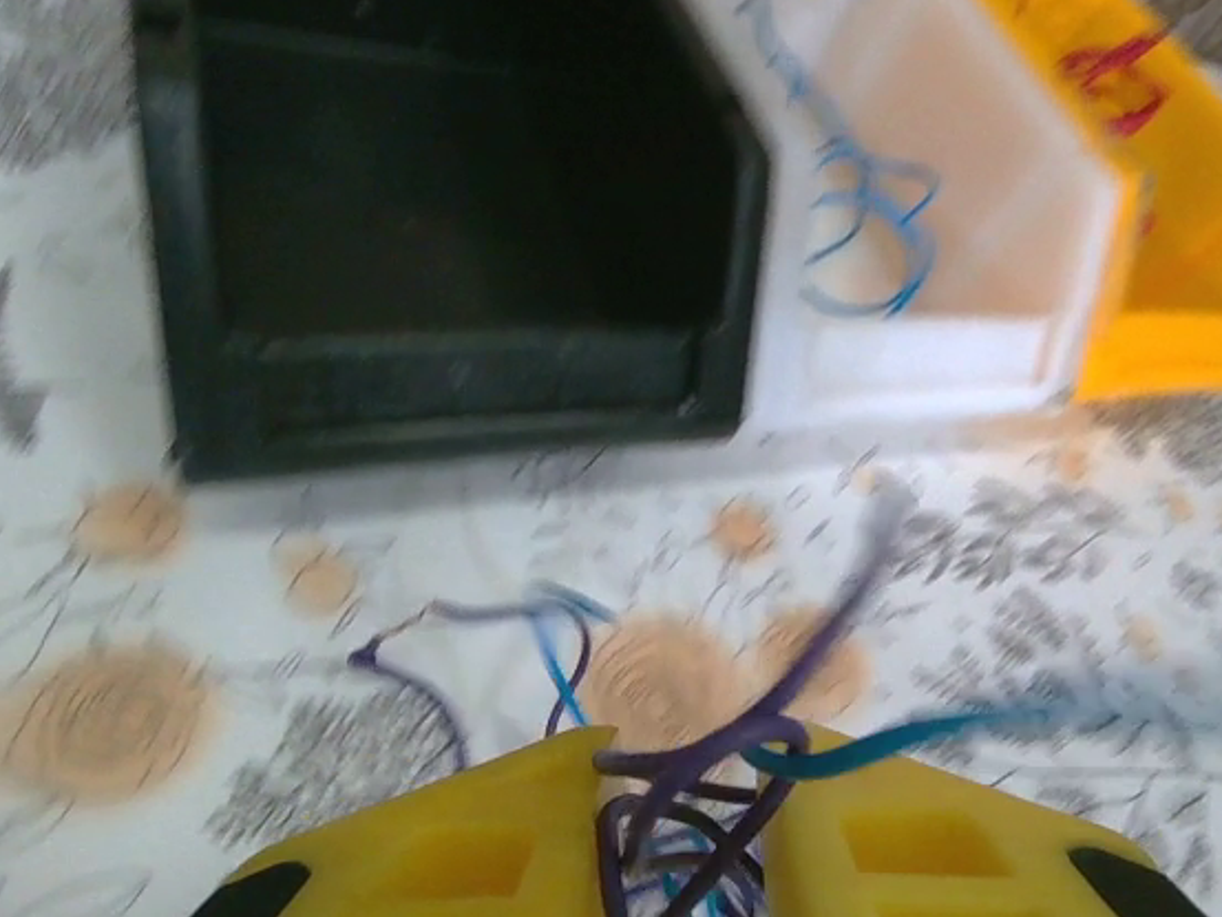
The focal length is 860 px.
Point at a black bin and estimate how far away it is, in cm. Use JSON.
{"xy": [454, 151], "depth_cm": 26.2}
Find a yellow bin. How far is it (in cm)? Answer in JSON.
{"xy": [1201, 314], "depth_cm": 29.1}
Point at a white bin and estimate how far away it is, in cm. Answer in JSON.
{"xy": [862, 5], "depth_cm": 31.4}
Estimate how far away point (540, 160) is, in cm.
27.3
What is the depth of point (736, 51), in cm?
20.4
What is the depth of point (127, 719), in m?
0.153
